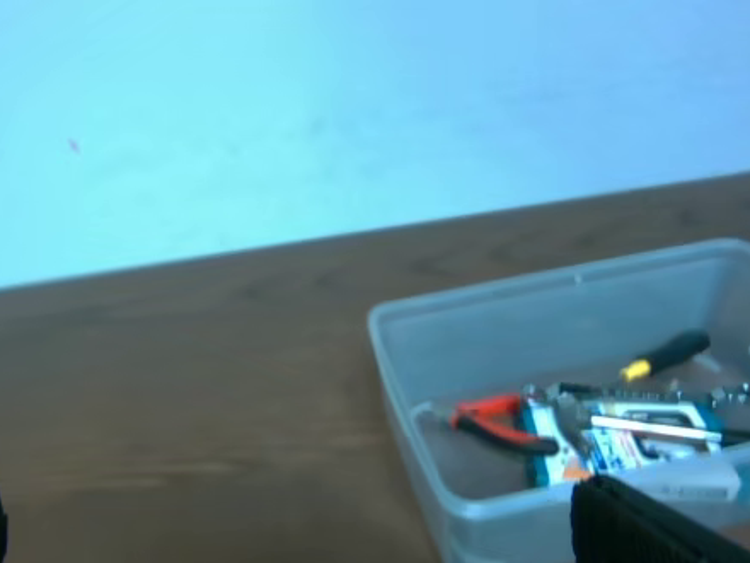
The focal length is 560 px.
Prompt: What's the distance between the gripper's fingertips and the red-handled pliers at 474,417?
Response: About 362 mm.

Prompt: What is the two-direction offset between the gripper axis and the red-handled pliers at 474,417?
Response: Right by 130 mm, down by 192 mm.

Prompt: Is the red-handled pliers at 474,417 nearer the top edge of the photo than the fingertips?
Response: Yes.

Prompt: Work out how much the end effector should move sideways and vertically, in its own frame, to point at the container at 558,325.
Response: Right by 208 mm, down by 142 mm.

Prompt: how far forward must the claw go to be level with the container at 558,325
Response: About 335 mm.

